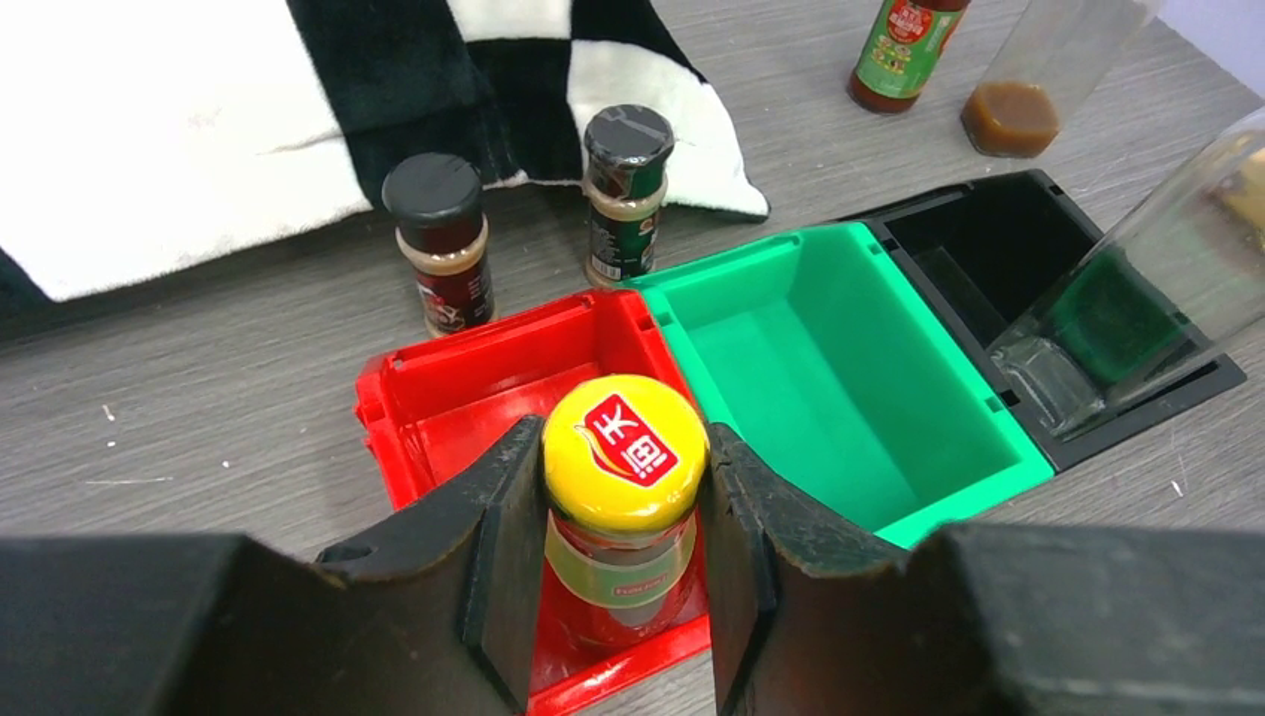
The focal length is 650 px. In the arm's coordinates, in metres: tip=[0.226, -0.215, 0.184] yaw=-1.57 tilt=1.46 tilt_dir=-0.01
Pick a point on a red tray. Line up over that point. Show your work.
Red tray: pixel (445, 391)
Going straight down, the gripper lands at: (621, 439)
Gap right in the picture ~ -0.072 m
Gap up in the picture ~ 0.094 m
Picture right, in the arm's axes = (cos(yaw), sin(yaw)) = (cos(-1.57), sin(-1.57)) = (0.001, -1.000)
Picture up, in the arm's axes = (-sin(yaw), cos(yaw)) = (1.000, 0.001)
Move = gap right * picture right + gap up * picture up = -0.072 * (0.001, -1.000) + 0.094 * (1.000, 0.001) = (0.094, 0.072) m
New position = tip + move = (0.226, -0.215) + (0.094, 0.072) = (0.320, -0.143) m
Length of the move = sqrt(0.094**2 + 0.072**2) = 0.118 m
Already lined up (within 0.02 m)? 0.118 >= 0.02, so no
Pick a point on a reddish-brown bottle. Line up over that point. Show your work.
Reddish-brown bottle: pixel (894, 90)
Going straight down, the gripper lands at: (621, 439)
Gap right in the picture ~ 0.207 m
Gap up in the picture ~ 0.352 m
Picture right, in the arm's axes = (cos(yaw), sin(yaw)) = (cos(-1.57), sin(-1.57)) = (0.001, -1.000)
Picture up, in the arm's axes = (-sin(yaw), cos(yaw)) = (1.000, 0.001)
Move = gap right * picture right + gap up * picture up = 0.207 * (0.001, -1.000) + 0.352 * (1.000, 0.001) = (0.352, -0.207) m
New position = tip + move = (0.226, -0.215) + (0.352, -0.207) = (0.578, -0.422) m
Length of the move = sqrt(0.352**2 + (-0.207)**2) = 0.408 m
Already lined up (within 0.02 m)? 0.408 >= 0.02, so no
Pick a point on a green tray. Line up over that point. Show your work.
Green tray: pixel (824, 361)
Going straight down, the gripper lands at: (621, 439)
Gap right in the picture ~ 0.129 m
Gap up in the picture ~ 0.133 m
Picture right, in the arm's axes = (cos(yaw), sin(yaw)) = (cos(-1.57), sin(-1.57)) = (0.001, -1.000)
Picture up, in the arm's axes = (-sin(yaw), cos(yaw)) = (1.000, 0.001)
Move = gap right * picture right + gap up * picture up = 0.129 * (0.001, -1.000) + 0.133 * (1.000, 0.001) = (0.133, -0.129) m
New position = tip + move = (0.226, -0.215) + (0.133, -0.129) = (0.359, -0.344) m
Length of the move = sqrt(0.133**2 + (-0.129)**2) = 0.185 m
Already lined up (within 0.02 m)? 0.185 >= 0.02, so no
